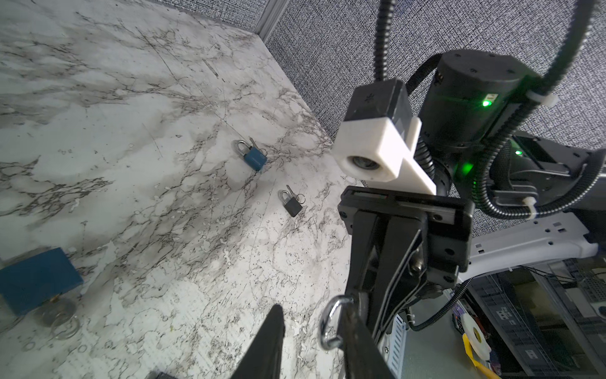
[request] To grab the blue padlock near (x=255, y=158), should the gripper head right or left in the camera's view?
[reply] left
[request] Would you disagree or agree with calling it a mistake to say the small dark padlock near (x=289, y=199) is left of the gripper from the camera's view?
[reply] disagree
